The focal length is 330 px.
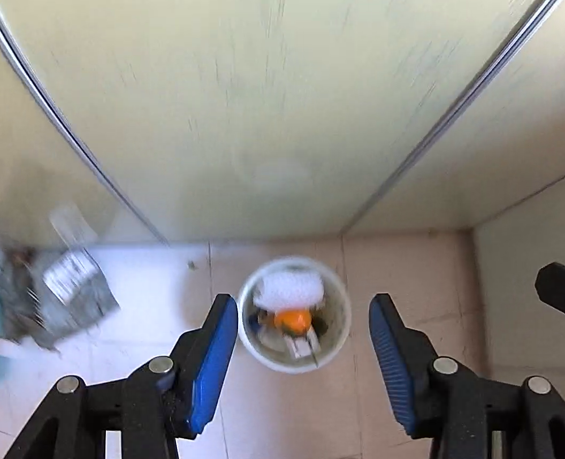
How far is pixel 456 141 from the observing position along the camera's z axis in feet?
1.118

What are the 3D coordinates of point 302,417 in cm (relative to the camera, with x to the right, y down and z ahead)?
(3.3, 37.3, 57.9)

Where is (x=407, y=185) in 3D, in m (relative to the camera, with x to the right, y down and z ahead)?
(0.180, -0.062, 0.447)

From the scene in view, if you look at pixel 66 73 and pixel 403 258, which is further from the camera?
pixel 403 258

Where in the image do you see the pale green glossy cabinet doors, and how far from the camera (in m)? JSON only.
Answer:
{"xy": [218, 52], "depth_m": 0.214}

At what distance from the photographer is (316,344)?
505 millimetres

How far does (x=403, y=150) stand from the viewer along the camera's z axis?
375 mm

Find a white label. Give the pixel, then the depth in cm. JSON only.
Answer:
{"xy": [69, 275], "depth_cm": 57.5}

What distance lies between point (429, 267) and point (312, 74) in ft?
1.879

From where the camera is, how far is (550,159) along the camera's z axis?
0.369 metres

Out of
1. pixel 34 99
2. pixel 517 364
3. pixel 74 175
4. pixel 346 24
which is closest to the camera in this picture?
pixel 346 24

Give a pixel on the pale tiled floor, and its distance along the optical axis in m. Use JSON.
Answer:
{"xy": [282, 416], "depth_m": 0.576}

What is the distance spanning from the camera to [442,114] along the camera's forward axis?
0.990ft

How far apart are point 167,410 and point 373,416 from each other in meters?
0.665

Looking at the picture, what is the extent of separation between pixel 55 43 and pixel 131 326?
0.571 m

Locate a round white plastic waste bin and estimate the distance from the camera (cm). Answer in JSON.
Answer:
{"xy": [294, 314], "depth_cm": 51.7}

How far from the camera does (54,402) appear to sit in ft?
0.185

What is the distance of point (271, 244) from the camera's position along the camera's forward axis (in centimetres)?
67.7

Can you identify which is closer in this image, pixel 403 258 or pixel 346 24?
pixel 346 24

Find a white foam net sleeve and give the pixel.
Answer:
[288, 289]

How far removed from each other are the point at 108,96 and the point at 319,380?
23.35 inches

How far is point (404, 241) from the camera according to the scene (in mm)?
693
